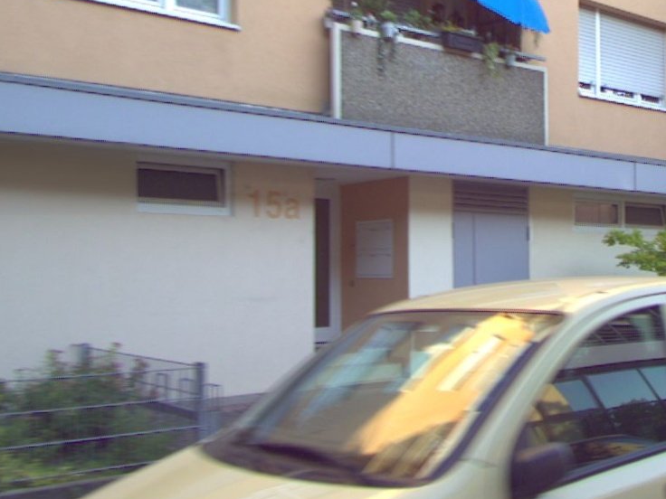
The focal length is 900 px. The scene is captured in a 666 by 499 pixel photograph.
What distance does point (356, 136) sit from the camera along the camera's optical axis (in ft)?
32.4

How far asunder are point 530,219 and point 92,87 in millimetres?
6534

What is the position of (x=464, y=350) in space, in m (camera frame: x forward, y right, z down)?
(4.07, 0.61, 0.45)

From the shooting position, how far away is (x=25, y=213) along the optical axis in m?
8.76

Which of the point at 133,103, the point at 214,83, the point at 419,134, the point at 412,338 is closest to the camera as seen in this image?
the point at 412,338

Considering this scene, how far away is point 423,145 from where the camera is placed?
10.4 metres

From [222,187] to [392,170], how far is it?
7.52 ft

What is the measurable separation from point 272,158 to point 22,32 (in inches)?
108

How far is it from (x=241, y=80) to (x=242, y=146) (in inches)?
43.7

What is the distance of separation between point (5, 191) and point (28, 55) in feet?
4.03

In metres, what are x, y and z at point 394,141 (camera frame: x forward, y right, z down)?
(10.19, 0.73, -1.18)

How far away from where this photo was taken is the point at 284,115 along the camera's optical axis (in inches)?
370

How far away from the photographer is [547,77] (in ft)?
41.3

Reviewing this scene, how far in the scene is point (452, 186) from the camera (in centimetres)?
1166

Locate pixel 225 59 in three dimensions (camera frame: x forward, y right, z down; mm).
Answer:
(9847, -1116, -1961)

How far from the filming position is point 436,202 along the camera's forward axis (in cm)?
1155

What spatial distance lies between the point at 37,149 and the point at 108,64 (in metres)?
1.04

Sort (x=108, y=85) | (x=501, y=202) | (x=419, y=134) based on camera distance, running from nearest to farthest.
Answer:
1. (x=108, y=85)
2. (x=419, y=134)
3. (x=501, y=202)

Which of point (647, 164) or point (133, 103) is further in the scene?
point (647, 164)

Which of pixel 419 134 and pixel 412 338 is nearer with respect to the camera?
pixel 412 338

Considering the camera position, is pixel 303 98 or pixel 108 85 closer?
pixel 108 85

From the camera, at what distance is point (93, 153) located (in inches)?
362

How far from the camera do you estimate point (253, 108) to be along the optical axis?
30.2 feet
